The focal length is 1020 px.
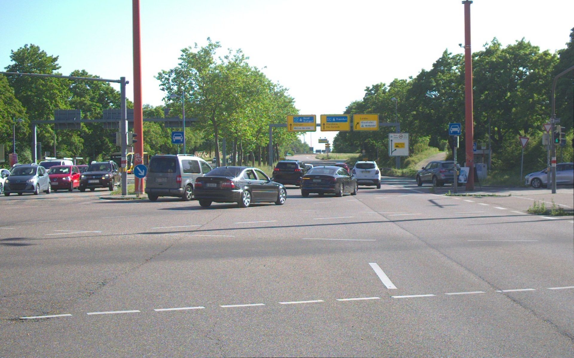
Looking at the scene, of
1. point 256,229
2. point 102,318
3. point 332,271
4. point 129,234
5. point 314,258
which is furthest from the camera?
point 256,229

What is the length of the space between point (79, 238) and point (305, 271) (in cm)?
718

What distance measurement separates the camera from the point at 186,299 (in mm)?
11600

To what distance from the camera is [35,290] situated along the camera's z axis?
12.4m

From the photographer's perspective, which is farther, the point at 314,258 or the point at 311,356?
the point at 314,258

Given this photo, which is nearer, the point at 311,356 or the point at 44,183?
the point at 311,356

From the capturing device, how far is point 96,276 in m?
13.8

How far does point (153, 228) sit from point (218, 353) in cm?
1498

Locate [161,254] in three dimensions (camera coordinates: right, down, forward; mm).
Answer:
(-2068, 1306, 17102)

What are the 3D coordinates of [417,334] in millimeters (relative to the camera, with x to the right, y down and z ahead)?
(1213, 1455, 9386)

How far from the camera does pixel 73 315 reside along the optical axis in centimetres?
1048

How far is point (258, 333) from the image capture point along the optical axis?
9530mm

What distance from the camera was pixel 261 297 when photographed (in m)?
11.9

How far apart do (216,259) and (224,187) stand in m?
17.2

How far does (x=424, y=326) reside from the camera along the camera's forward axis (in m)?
9.87

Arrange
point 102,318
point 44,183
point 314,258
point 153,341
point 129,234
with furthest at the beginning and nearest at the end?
point 44,183 → point 129,234 → point 314,258 → point 102,318 → point 153,341

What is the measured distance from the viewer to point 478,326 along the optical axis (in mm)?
10033

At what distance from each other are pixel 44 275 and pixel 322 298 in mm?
4206

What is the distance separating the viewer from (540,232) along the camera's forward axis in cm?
2186

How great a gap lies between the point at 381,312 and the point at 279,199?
2536 cm

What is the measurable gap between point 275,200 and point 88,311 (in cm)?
2520

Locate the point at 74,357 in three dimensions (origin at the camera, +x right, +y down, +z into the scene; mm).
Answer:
(-1692, 1460, 8240)

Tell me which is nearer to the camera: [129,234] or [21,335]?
[21,335]
